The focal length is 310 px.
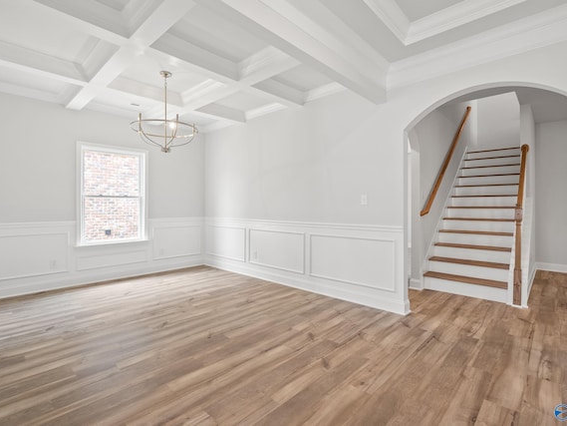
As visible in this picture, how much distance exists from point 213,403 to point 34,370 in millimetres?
1435

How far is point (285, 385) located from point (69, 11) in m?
3.07

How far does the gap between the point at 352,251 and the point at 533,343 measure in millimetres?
1891

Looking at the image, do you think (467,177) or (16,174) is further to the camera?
(467,177)

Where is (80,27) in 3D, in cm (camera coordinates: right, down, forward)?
(-159, -145, 250)

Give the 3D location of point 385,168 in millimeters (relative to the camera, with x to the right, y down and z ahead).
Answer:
(1151, -505, 3461)

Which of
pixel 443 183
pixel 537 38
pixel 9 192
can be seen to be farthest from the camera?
pixel 443 183

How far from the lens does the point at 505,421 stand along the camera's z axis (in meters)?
1.65

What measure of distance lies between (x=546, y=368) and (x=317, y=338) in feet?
5.57

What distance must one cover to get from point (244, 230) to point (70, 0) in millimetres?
3601

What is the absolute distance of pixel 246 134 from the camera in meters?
5.22

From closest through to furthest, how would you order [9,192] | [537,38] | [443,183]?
[537,38]
[9,192]
[443,183]

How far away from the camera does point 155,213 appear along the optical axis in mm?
5538

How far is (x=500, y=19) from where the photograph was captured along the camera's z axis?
2.45 metres

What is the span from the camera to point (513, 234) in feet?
13.7

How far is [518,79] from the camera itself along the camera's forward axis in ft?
8.47

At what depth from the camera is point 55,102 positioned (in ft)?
14.6

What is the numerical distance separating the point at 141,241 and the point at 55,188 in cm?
143

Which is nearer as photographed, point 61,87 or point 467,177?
point 61,87

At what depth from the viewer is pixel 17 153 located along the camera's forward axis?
165 inches

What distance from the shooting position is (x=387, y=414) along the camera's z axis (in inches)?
68.7

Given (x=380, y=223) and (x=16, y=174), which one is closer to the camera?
(x=380, y=223)

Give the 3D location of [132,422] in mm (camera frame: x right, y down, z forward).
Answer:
(-827, 1147, 1736)
